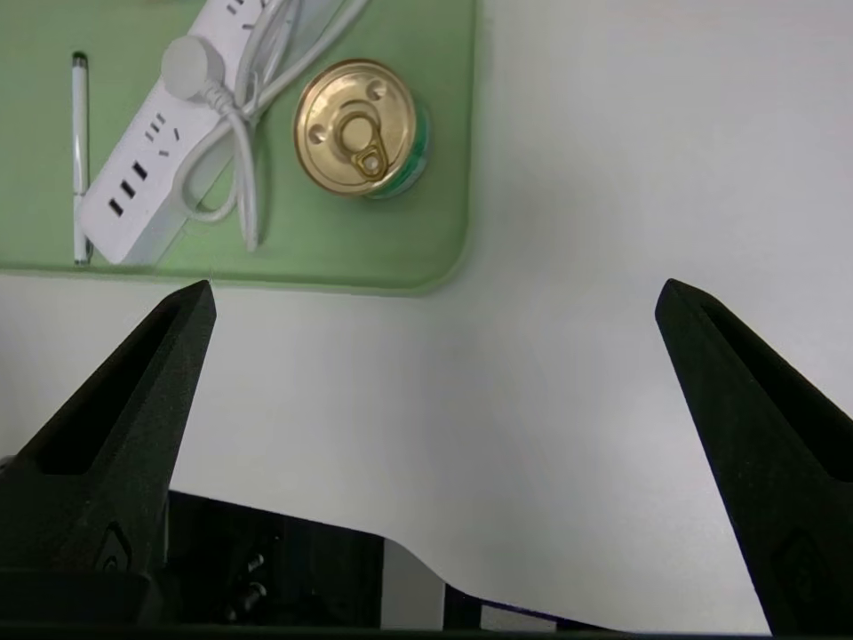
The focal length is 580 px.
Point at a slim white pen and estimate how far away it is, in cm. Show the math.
Position in the image: (81, 243)
Edge pixels: (80, 53), (82, 264)
Size in the image = √((82 - 80)² + (264 - 53)²) = 211 px
Real size ≈ 13.9 cm
Depth = focal length × real size / size in the image = 580 × 13.9 / 211 = 38.2 cm
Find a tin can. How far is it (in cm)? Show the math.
Position in the image: (362, 125)
Edge pixels: (362, 60), (362, 196)
Size in the image = 196 - 60 = 136 px
Real size ≈ 6.4 cm
Depth = focal length × real size / size in the image = 580 × 6.4 / 136 = 27.3 cm
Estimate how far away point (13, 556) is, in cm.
6.2
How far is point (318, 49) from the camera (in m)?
0.313
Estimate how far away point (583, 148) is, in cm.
28.0
